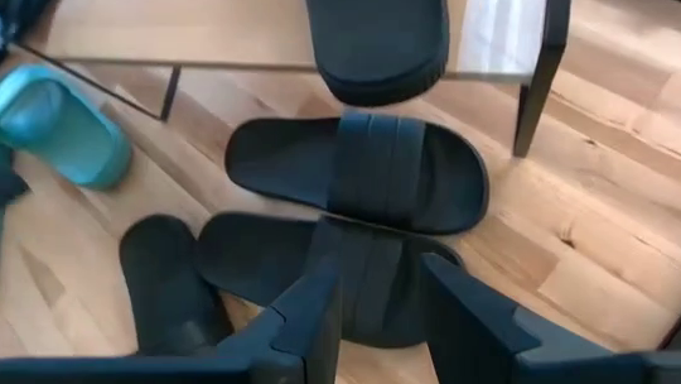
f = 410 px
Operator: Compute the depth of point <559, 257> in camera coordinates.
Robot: ~33.3 centimeters
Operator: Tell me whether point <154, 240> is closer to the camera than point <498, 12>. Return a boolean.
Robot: false
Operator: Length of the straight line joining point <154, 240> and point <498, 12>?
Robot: ~38.9 centimeters
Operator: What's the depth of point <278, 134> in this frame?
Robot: ~41.7 centimeters
